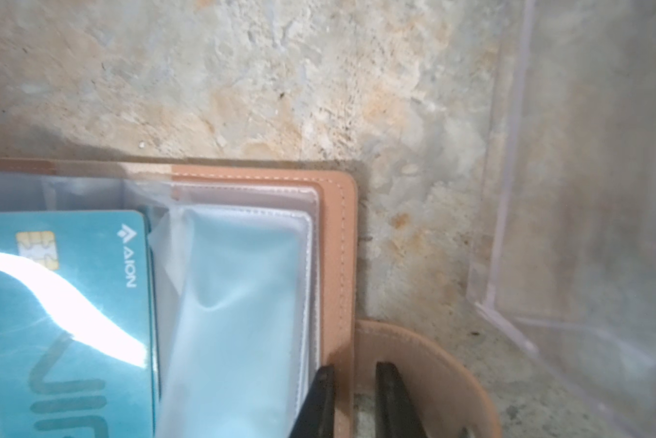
**What's the fingertip-to-target distance if the target is the teal VIP credit card @ (57, 338)?**
9.3 cm

